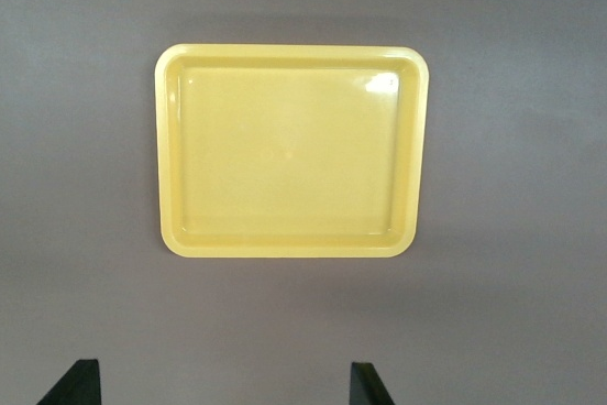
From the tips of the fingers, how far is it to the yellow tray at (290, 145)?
The fingertips are 42.2 cm from the yellow tray at (290, 145).
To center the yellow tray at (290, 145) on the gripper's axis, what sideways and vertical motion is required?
In the gripper frame, pointing the fingers straight at the yellow tray at (290, 145) calls for a shift of 5.7 cm to the right and 10.5 cm up.
